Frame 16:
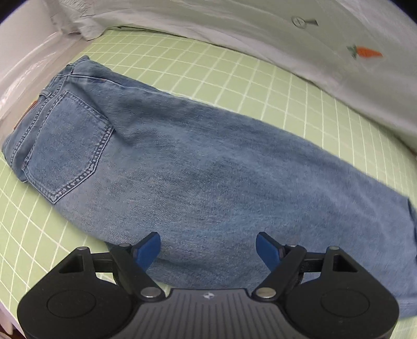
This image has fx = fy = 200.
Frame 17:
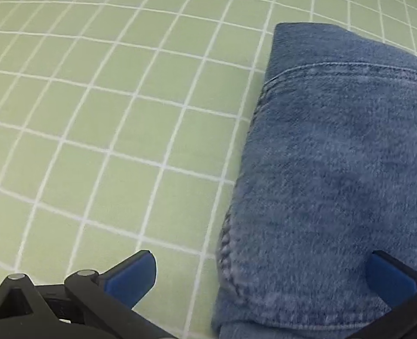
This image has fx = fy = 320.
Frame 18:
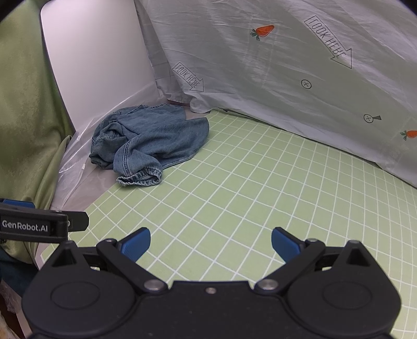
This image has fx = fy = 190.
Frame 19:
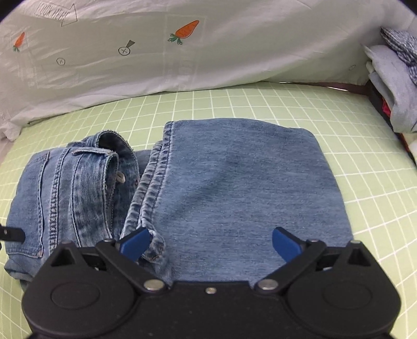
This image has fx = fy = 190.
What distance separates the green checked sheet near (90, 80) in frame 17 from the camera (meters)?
The camera sees the green checked sheet near (90, 80) in frame 17 at a depth of 0.222 m.
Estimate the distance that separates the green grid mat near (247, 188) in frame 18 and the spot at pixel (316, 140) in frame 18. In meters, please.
As the crow flies, the green grid mat near (247, 188) in frame 18 to the spot at pixel (316, 140) in frame 18 is 0.285 m.
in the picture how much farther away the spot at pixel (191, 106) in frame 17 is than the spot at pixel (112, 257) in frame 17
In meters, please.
Subtracting the depth of the spot at pixel (112, 257) in frame 17 from that of the spot at pixel (191, 106) in frame 17 gives 0.043 m.
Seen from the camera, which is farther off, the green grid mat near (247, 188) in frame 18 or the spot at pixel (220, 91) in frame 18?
Comparing the spot at pixel (220, 91) in frame 18 and the green grid mat near (247, 188) in frame 18, the more distant object is the spot at pixel (220, 91) in frame 18.
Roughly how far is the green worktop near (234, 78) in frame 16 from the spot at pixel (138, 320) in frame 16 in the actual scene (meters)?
The spot at pixel (138, 320) in frame 16 lies at a distance from the green worktop near (234, 78) in frame 16 of about 0.348 m.
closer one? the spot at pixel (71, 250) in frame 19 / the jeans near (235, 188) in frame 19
Checking the spot at pixel (71, 250) in frame 19 against the jeans near (235, 188) in frame 19, the one with less depth is the spot at pixel (71, 250) in frame 19.
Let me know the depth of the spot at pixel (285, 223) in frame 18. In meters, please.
In camera coordinates, the spot at pixel (285, 223) in frame 18 has a depth of 0.309 m.
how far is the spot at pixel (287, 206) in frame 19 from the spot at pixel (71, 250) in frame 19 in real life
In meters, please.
Measured in 3D, the distance from the spot at pixel (71, 250) in frame 19 to the spot at pixel (287, 206) in frame 19 is 0.202 m.
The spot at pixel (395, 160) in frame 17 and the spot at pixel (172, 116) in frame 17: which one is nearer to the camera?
Comparing how far the spot at pixel (395, 160) in frame 17 and the spot at pixel (172, 116) in frame 17 are from the camera, the nearer is the spot at pixel (395, 160) in frame 17.
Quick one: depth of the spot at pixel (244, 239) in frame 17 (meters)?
The depth of the spot at pixel (244, 239) in frame 17 is 0.143 m.
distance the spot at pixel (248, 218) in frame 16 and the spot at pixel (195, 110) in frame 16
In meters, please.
The vector from the spot at pixel (248, 218) in frame 16 to the spot at pixel (195, 110) in frame 16 has a length of 0.135 m.
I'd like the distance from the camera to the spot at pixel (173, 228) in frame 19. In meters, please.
The estimated depth of the spot at pixel (173, 228) in frame 19 from the camera is 0.186 m.
